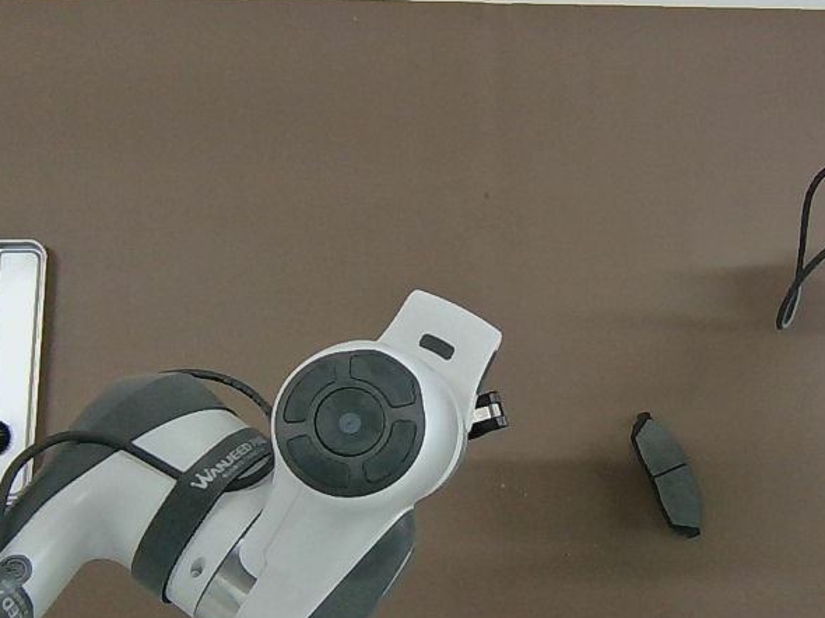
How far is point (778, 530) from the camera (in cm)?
86.2
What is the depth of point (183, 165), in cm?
90.1
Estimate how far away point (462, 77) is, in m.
0.92
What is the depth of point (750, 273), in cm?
89.6
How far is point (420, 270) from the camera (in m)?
0.89
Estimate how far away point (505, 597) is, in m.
0.85
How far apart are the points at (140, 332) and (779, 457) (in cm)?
59.8
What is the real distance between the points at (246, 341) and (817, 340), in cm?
52.8
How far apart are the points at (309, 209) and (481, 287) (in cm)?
17.7
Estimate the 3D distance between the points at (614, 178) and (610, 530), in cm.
32.9
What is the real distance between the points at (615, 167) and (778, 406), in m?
0.27
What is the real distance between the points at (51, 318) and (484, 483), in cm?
42.4
